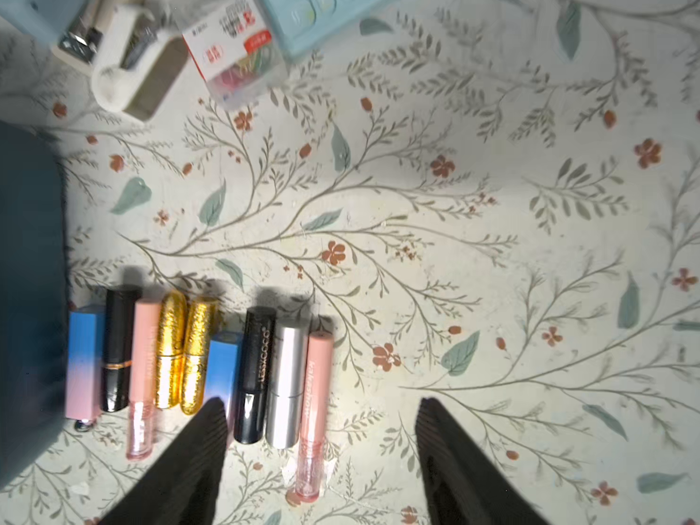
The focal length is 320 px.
How far are the gripper fingertips from the pink gloss tube at (139, 445)? A rough figure will do. Reply in plain English. My estimate: 200mm.
Left or right of the claw is the silver lipstick at (290, 331)? Reply in plain English. Left, judging by the image.
remaining TCP advance to the silver lipstick at (290, 331)? A rough figure will do. Reply in plain English. About 94mm.
